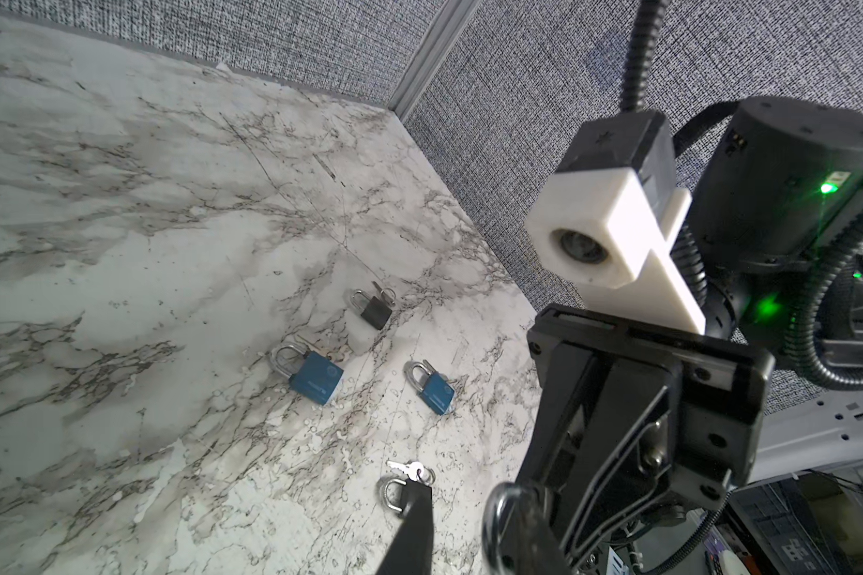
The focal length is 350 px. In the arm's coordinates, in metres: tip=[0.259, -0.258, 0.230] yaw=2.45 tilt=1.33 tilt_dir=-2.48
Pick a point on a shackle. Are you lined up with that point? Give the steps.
Shackle: pixel (498, 526)
Where the gripper would land if lowered straight down: (469, 515)
Offset right in the picture ≈ -0.005 m, ignoring height (the point only appears right of the landing spot because of the viewpoint)
Offset up in the picture ≈ -0.007 m
Picture right, in the arm's axes = (cos(yaw), sin(yaw)) = (cos(2.45), sin(2.45)) = (-0.770, 0.638)
Picture up, in the arm's axes = (-sin(yaw), cos(yaw)) = (-0.638, -0.770)
Move = offset right × picture right + offset up × picture up = -0.005 × (-0.770, 0.638) + (-0.007) × (-0.638, -0.770) = (0.008, 0.002) m
Goal = tip + move = (0.259, -0.258) + (0.008, 0.002) = (0.267, -0.256) m
Distance to move = √(0.008² + 0.002²) = 0.008 m
Lined up (within 0.02 m)? 0.008 < 0.02, so yes
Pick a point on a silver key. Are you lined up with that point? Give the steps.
Silver key: pixel (408, 469)
Where the gripper would land if lowered straight down: (469, 515)
Offset right in the picture ≈ 0.113 m, ignoring height (the point only appears left of the landing spot because of the viewpoint)
Offset up in the picture ≈ 0.111 m
Picture right, in the arm's axes = (cos(yaw), sin(yaw)) = (cos(2.45), sin(2.45)) = (-0.770, 0.638)
Picture up, in the arm's axes = (-sin(yaw), cos(yaw)) = (-0.638, -0.770)
Move = offset right × picture right + offset up × picture up = 0.113 × (-0.770, 0.638) + 0.111 × (-0.638, -0.770) = (-0.158, -0.013) m
Goal = tip + move = (0.259, -0.258) + (-0.158, -0.013) = (0.101, -0.271) m
Distance to move = √((-0.158)² + (-0.013)²) = 0.159 m
Lined up (within 0.02 m)? 0.159 ≥ 0.02, so no
